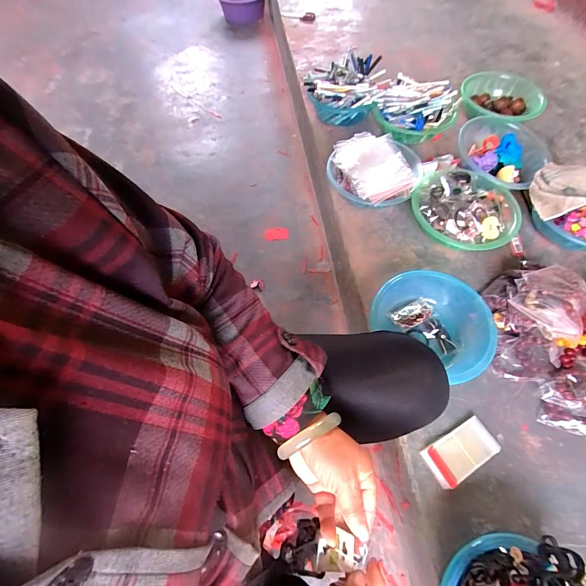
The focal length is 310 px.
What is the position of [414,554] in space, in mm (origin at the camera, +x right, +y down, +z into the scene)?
(217, 469, 554)

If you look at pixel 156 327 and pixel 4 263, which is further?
pixel 156 327

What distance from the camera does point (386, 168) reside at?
738 mm

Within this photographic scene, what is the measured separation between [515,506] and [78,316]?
0.68 m

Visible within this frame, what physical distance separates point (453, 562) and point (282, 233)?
865 mm

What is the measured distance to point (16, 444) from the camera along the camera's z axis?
0.380 ft

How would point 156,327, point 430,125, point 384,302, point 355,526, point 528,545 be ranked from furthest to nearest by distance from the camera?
point 430,125 > point 384,302 > point 528,545 > point 355,526 > point 156,327

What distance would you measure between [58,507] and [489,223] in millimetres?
799

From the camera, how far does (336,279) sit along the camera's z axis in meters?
0.92

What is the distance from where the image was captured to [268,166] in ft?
3.77

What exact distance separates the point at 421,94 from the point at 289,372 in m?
0.87

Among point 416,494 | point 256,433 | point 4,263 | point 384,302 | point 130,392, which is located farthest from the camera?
point 384,302

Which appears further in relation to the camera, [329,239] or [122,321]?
[329,239]

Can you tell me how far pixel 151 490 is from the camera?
6.77 inches

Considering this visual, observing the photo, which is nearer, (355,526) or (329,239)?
(355,526)

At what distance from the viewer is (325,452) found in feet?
0.98

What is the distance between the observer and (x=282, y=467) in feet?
1.12

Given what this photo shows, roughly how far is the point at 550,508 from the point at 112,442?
68.1cm

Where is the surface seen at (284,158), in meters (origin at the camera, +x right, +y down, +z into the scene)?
(-0.033, -0.505, 1.161)

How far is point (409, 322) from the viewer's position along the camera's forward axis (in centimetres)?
64.2

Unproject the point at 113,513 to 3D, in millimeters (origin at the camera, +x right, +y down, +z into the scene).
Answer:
(-89, 110, 154)

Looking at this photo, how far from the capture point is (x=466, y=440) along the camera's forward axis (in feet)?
1.80

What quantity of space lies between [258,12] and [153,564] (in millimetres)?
1997
